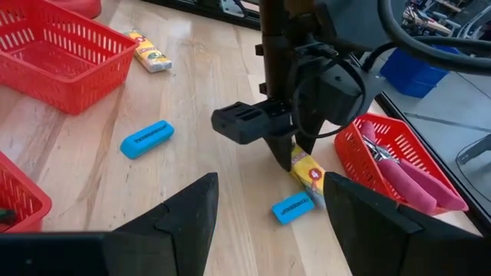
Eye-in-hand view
Does the light-blue eraser block at column 156, row 133 need to move down or up in the image so that it reaches the yellow pack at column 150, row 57? Answer: up
Will the fingertips go beyond the yellow pack if the gripper is pushed forward 39 cm? Answer: yes
Holding the gripper in place, would the yellow pack need a rightward shift to come in line with it? Answer: yes
Need to move the gripper away from the light-blue eraser block at column 156, row 133 — which way sideways should it go? Answer: right
